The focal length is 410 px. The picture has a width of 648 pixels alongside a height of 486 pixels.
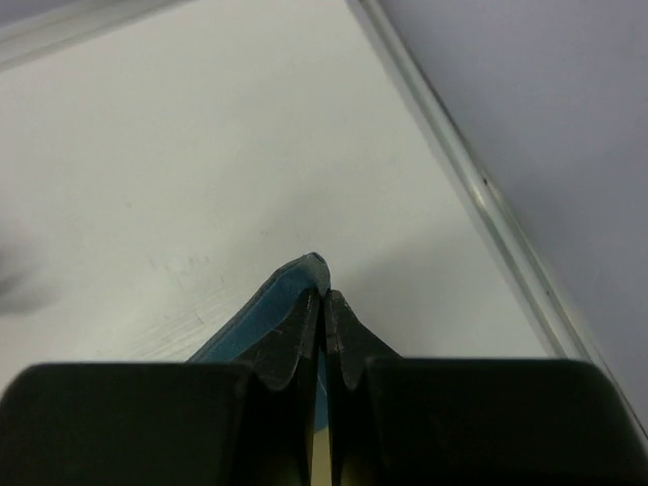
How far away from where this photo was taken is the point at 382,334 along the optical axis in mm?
363

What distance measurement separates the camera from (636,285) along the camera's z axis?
0.325 m

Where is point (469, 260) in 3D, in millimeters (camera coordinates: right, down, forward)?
(140, 17, 389)

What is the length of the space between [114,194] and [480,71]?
353 millimetres

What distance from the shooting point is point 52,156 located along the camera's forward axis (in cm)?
36.9

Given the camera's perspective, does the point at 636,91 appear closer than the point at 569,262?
Yes

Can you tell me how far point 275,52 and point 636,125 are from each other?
320 millimetres

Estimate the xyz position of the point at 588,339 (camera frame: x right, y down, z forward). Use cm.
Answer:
(25.9, 9.4, 39.3)

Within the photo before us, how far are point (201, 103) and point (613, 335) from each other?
44.9 cm

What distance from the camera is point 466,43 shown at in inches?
14.26

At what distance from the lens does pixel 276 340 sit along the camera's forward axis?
9.4 centimetres

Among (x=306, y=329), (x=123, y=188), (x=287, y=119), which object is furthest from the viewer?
(x=287, y=119)

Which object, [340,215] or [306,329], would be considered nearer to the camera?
[306,329]

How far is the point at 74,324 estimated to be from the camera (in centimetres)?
34.0

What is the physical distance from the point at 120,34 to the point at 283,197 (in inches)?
9.57

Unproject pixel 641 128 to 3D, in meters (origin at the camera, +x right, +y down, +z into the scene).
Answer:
(0.209, -0.075, 0.263)

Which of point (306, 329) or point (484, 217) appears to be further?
point (484, 217)

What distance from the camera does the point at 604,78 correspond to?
26.8 centimetres

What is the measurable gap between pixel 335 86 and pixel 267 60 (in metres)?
0.074

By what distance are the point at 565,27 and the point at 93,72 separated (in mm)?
411

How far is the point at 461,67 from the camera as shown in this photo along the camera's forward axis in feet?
1.252

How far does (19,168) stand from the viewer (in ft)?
1.195

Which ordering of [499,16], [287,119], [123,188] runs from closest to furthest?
[499,16], [123,188], [287,119]
